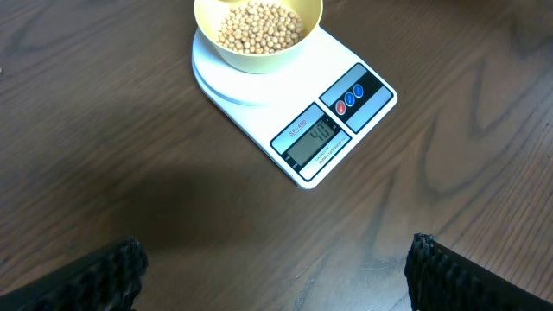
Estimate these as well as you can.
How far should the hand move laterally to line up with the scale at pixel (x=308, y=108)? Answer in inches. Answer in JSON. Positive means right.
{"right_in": 1.2}
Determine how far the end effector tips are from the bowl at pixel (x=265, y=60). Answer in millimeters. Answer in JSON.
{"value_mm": 196}
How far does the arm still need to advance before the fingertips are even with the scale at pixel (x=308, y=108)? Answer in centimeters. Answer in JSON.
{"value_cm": 21.2}
